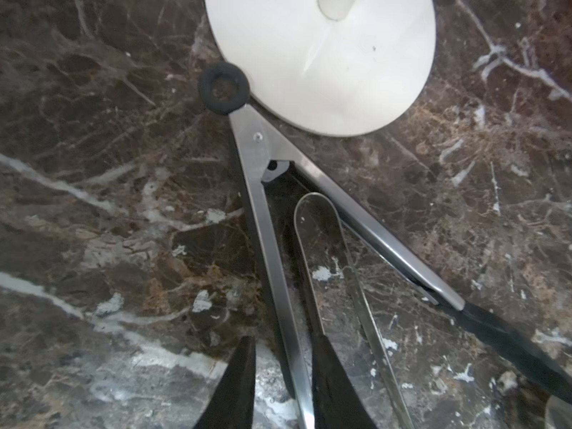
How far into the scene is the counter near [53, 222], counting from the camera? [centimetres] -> 10.3 centimetres
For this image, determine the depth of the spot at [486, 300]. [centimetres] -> 15.6 centimetres
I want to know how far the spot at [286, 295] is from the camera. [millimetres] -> 105 millimetres
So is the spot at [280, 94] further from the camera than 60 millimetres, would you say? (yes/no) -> yes
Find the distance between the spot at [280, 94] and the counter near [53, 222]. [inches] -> 4.7 inches
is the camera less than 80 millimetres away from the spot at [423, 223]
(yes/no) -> no
